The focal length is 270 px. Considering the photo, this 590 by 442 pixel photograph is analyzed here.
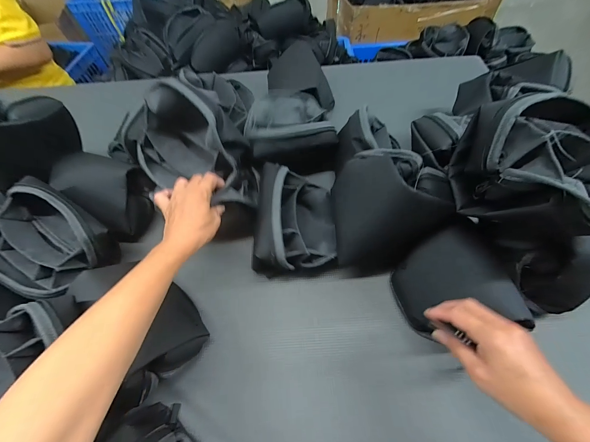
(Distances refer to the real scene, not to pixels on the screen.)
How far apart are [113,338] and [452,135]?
0.44 metres

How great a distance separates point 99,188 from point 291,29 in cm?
88.9

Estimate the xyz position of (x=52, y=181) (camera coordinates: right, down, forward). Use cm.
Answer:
(-41.8, -6.8, 45.9)

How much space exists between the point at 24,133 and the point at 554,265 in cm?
78.5

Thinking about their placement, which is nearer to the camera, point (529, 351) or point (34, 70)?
point (529, 351)

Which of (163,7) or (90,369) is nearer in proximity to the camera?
(90,369)

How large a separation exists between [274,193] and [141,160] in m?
0.22

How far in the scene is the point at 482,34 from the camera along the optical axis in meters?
1.08

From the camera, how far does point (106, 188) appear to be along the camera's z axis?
0.44 meters

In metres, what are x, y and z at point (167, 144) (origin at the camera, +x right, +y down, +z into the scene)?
(-0.201, -0.121, 0.419)

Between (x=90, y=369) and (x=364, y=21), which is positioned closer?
(x=90, y=369)

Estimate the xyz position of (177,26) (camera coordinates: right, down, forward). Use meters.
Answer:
(-0.386, -0.639, 0.874)

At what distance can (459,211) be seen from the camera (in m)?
0.32

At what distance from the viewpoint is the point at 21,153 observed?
44.4cm

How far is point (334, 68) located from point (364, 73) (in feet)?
0.38

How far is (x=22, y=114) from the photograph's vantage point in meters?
0.41

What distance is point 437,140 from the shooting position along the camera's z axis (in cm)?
37.9

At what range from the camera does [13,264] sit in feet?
1.31

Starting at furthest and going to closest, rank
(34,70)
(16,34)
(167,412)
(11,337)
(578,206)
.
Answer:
(34,70)
(16,34)
(167,412)
(11,337)
(578,206)

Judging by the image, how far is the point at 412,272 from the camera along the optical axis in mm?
371

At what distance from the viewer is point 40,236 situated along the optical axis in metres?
0.43

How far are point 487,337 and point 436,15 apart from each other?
1.83 m

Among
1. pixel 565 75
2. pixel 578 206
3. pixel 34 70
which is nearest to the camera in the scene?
pixel 578 206
